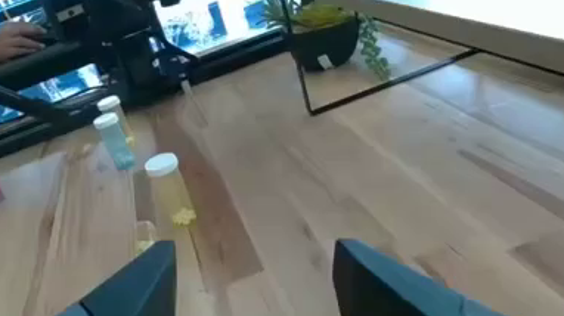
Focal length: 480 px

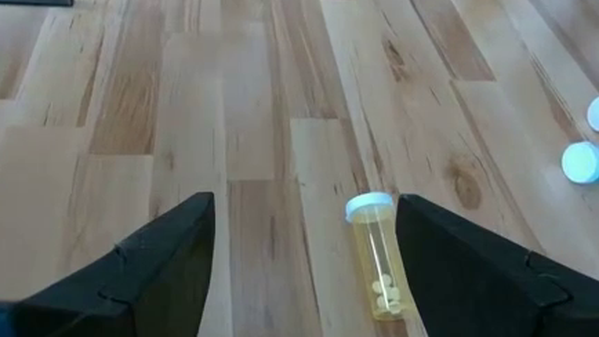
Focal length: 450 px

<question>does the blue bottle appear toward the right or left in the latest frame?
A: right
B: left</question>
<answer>A</answer>
